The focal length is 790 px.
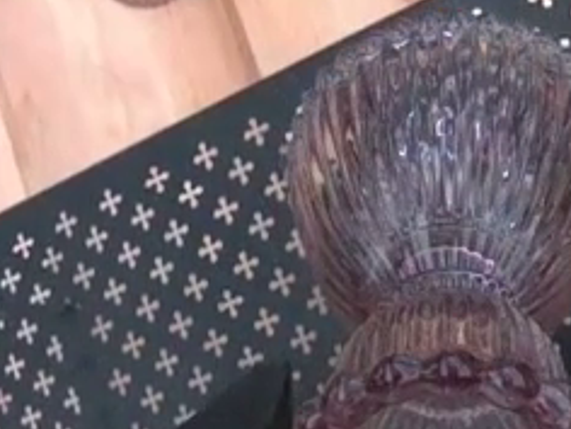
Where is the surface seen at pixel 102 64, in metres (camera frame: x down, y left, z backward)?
(-0.074, 0.089, -0.400)

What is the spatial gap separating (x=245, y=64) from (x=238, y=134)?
16.3cm

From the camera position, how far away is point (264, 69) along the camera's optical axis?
36.6 cm

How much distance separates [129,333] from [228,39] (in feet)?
0.62

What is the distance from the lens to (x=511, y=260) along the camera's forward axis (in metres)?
0.11

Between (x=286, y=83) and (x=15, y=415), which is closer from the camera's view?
(x=286, y=83)

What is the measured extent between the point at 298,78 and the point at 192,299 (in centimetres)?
6.6

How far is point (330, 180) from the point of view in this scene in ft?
0.43

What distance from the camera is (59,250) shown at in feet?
0.77

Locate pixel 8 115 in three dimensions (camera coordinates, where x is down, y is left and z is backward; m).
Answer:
(-0.051, 0.141, -0.419)

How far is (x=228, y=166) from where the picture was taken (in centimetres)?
21.5

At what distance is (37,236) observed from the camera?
23.7 cm

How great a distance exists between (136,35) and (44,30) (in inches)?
2.14

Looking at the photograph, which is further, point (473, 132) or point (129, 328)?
point (129, 328)

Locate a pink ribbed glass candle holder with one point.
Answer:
(451, 275)

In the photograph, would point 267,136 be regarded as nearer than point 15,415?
Yes

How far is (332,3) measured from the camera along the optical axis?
356mm

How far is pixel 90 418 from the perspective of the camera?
0.743ft
